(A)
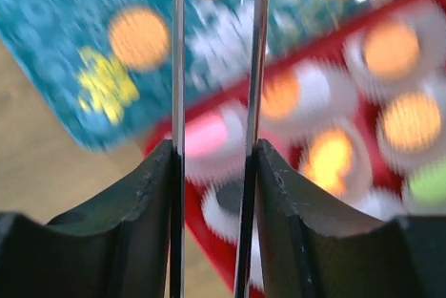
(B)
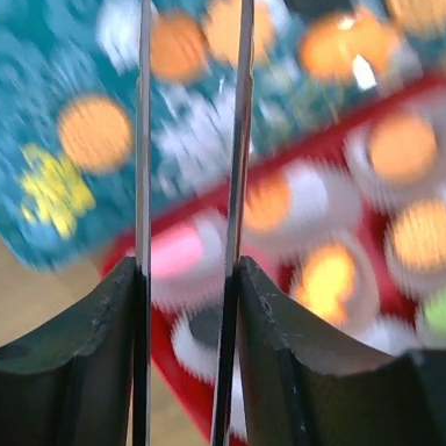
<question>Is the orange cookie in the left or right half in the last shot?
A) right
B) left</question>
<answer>B</answer>
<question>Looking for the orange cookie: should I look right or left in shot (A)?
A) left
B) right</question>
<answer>A</answer>
